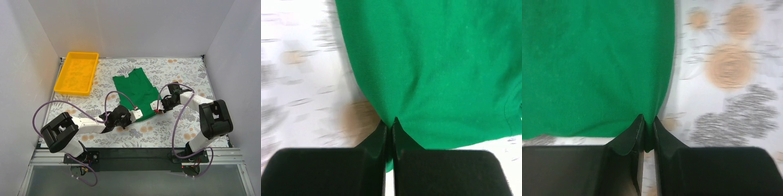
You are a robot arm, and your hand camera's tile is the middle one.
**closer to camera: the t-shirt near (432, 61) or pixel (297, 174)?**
pixel (297, 174)

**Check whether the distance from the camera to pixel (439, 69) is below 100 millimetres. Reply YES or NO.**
NO

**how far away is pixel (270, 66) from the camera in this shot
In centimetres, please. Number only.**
11.6

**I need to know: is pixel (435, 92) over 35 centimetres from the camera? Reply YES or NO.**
NO

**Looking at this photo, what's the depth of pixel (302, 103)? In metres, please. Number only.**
0.130

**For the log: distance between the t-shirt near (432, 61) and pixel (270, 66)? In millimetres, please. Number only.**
134

